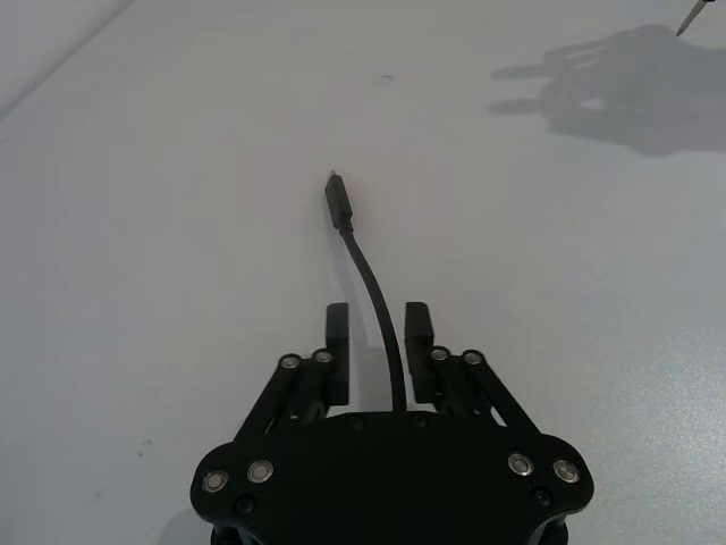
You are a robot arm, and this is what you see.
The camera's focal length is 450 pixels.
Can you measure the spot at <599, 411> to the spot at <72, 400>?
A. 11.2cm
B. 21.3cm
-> B.
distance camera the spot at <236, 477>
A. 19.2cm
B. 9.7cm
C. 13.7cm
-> B.
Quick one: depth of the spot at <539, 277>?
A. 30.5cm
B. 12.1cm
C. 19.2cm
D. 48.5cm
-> C.
